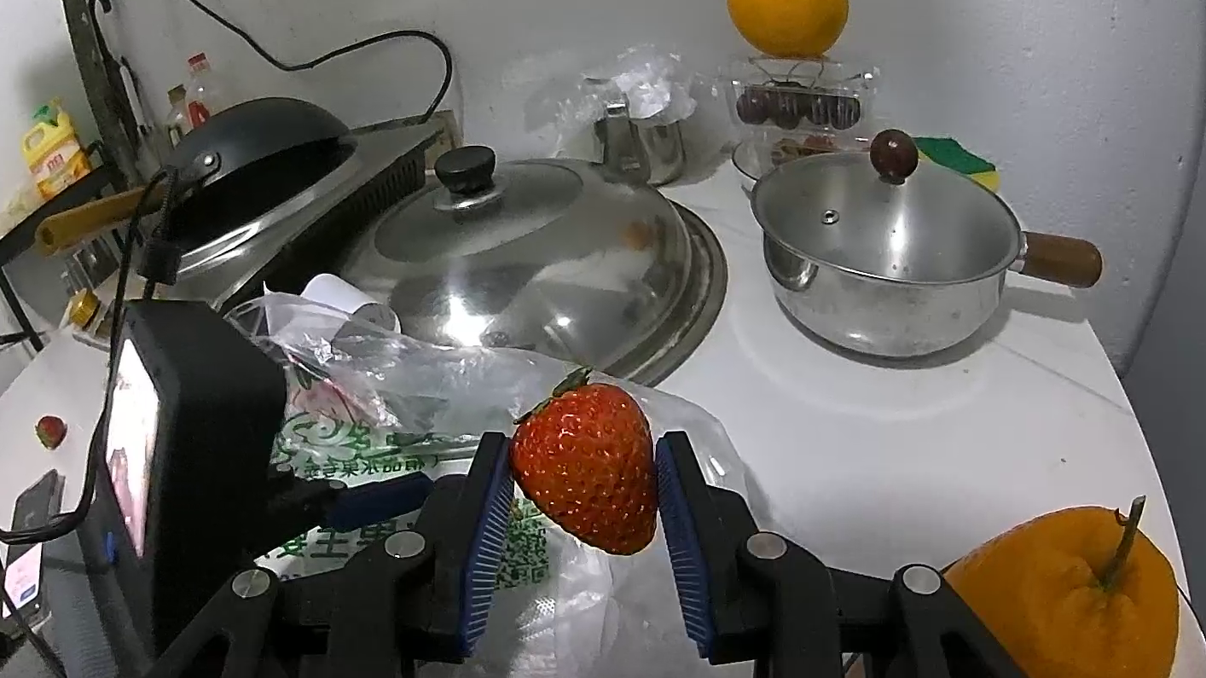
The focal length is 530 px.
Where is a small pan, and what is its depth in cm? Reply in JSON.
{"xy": [890, 256], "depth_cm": 27.9}
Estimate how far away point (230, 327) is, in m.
0.11
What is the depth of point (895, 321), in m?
0.23
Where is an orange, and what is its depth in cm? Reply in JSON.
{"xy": [786, 2], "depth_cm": 30.2}
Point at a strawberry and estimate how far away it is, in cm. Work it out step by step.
Pixel: (582, 449)
Endpoints: (549, 516), (646, 419)
Size in the image = √((646 - 549)² + (516 - 419)²) = 137 px
True size ≈ 3.0 cm
Distance = focal length · true size / size in the image = 530 · 3.0 / 137 = 11.6 cm
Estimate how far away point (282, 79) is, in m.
0.65
